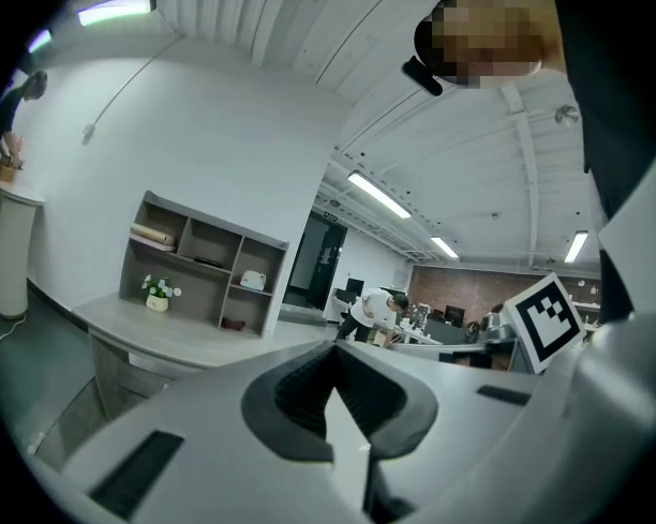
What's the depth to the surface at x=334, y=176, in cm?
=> 257 centimetres
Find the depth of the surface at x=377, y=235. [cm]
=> 447 centimetres
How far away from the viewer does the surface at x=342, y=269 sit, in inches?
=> 173 inches
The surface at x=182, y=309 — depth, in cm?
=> 76 centimetres
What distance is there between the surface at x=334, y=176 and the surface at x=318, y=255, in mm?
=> 2601 millimetres
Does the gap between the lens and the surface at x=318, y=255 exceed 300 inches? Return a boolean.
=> False
